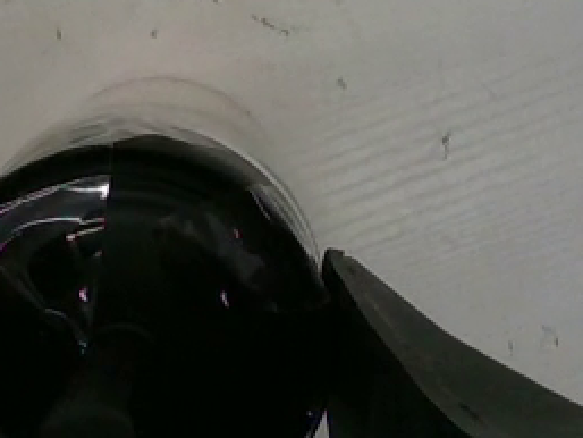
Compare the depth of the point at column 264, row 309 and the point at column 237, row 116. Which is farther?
point at column 237, row 116
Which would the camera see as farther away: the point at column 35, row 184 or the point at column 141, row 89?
point at column 141, row 89
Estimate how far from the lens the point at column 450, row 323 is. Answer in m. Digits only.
0.247
